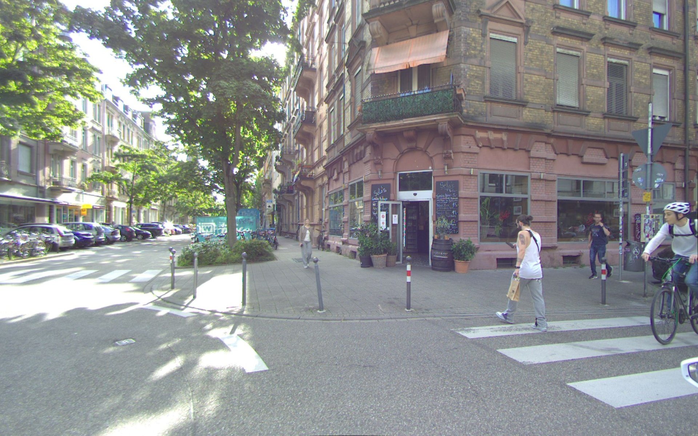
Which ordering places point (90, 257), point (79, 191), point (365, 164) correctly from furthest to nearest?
point (79, 191), point (90, 257), point (365, 164)

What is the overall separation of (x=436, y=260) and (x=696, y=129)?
13.0m

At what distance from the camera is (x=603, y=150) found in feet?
43.0

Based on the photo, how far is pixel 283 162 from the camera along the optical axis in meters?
39.0

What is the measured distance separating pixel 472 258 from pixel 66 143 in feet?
115

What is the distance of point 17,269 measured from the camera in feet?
38.9

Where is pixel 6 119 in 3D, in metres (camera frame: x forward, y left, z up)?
(14.24, 13.74, 3.87)

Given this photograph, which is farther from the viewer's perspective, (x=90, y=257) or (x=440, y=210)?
(x=90, y=257)

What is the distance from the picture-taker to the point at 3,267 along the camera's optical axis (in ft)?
41.3

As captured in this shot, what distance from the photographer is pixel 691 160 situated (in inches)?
572

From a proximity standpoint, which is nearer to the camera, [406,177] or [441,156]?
[441,156]

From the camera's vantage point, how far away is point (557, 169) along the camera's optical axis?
41.4 ft

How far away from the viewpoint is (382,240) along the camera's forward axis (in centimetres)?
1148

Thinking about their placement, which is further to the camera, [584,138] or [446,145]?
[584,138]

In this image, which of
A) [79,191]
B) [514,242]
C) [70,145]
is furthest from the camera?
[79,191]

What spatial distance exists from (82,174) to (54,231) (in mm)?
21016

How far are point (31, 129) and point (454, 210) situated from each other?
17.4 metres

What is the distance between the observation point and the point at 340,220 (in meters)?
16.0

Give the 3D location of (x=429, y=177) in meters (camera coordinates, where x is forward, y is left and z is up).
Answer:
(11.76, -2.56, 1.36)

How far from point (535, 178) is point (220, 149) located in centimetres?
1203

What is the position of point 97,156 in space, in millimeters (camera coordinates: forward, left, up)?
(39736, 28241, 6850)

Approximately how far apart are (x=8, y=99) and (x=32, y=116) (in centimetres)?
159

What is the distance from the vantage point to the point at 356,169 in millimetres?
14182
